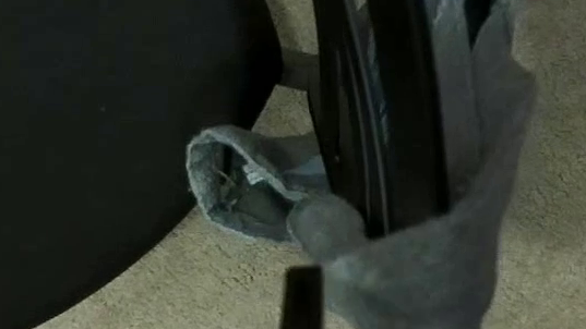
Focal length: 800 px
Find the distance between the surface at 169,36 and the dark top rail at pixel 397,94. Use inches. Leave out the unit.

16.9

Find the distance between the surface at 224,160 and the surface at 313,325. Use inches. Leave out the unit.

13.4

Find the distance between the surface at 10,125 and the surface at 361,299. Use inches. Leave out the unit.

19.3

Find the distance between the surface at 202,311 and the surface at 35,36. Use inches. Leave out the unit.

27.8

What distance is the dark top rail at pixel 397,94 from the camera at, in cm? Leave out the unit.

15.6

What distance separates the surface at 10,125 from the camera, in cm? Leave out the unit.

59.8

